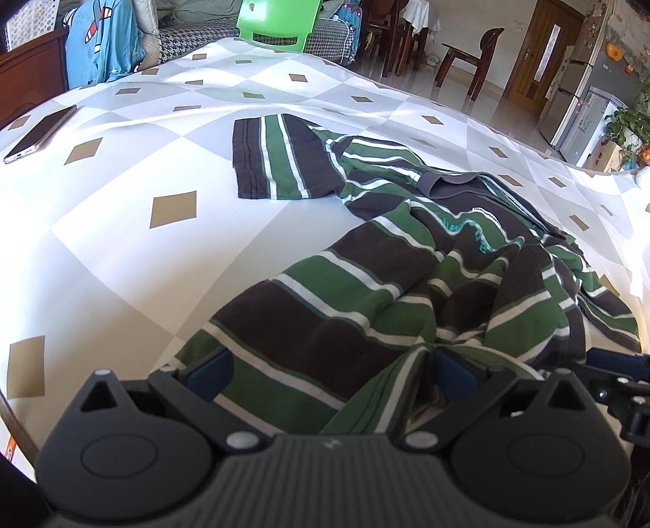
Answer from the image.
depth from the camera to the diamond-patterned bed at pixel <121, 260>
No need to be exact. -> 194 mm
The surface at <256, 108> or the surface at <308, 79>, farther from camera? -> The surface at <308, 79>
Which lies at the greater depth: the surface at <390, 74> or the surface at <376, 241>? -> The surface at <390, 74>
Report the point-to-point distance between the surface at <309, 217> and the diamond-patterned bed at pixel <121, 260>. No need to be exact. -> 162 mm
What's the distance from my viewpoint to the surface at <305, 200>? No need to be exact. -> 270 mm
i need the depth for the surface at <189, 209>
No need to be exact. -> 239 mm
